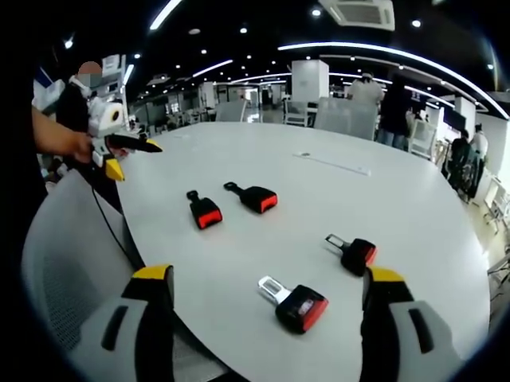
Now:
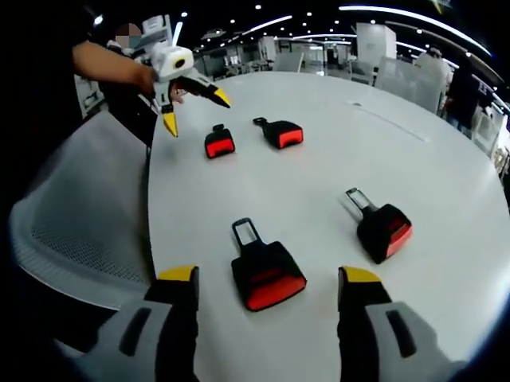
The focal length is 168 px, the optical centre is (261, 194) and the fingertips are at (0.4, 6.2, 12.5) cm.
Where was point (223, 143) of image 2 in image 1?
[212, 214]
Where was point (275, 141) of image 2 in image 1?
[255, 207]
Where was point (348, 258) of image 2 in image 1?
[344, 283]
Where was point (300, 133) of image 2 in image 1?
[275, 197]
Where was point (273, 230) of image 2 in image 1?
[286, 278]
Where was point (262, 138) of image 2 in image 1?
[240, 204]
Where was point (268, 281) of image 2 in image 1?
[307, 309]
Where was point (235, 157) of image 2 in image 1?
[224, 226]
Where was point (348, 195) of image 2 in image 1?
[327, 240]
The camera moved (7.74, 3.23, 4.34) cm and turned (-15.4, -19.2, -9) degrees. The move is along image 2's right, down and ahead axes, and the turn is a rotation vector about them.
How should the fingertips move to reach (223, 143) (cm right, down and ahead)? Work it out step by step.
In image 1: (212, 214)
Lens distortion: small
Without the rotation = (212, 214) rotated by (15.4, 19.2, 9) degrees = (271, 165)
Parallax in x = 271 - 223 = 48 px
Pixels from centre = 271 - 261 = 10 px
Depth = (focal length * move right - pixels from centre * move ahead) / parallax = (168 * 7.74 - 10 * 4.34) / 48 = (1300.32 - 43.4) / 48 = 1256.92 / 48 = 26.2 cm
Right of the camera ~ -6.1 cm
Down from the camera ~ -8.4 cm
From the fingertips = (right, down, depth) - fingertips = (-6.1, -8.4, 26.2) - (0.4, 6.2, 12.5) = (-6.5, -14.6, 13.7) cm
Would closing now pinch that exact spot? no
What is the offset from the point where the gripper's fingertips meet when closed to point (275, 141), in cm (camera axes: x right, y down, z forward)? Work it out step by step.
In image 1: (255, 207)
Lens distortion: small
Without the rotation = (255, 207) rotated by (15.4, 19.2, 9) degrees = (315, 164)
Parallax in x = 315 - 275 = 40 px
Pixels from centre = 315 - 261 = 54 px
Depth = (focal length * move right - pixels from centre * move ahead) / parallax = (168 * 7.74 - 54 * 4.34) / 40 = (1300.32 - 234.36) / 40 = 1065.96 / 40 = 26.6 cm
Right of the camera ~ 2.4 cm
Down from the camera ~ -8.7 cm
From the fingertips = (right, down, depth) - fingertips = (2.4, -8.7, 26.6) - (0.4, 6.2, 12.5) = (2.0, -14.9, 14.1) cm
Would closing now pinch that exact spot? no
